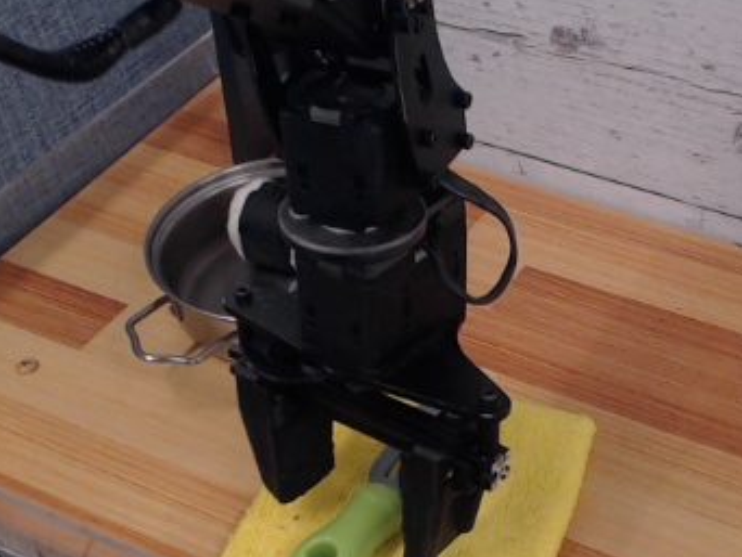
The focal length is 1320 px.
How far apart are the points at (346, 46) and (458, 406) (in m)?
0.104
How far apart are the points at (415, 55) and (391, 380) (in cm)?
9.4
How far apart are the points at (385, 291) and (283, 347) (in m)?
0.058
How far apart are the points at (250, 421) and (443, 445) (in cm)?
7.4
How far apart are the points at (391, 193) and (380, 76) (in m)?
0.031
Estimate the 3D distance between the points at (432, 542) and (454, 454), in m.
0.034
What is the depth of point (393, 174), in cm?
34.7
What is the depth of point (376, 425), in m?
0.394
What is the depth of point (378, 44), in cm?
31.4
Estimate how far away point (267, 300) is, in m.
0.406
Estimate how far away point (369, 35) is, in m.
0.310
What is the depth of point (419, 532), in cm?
39.3
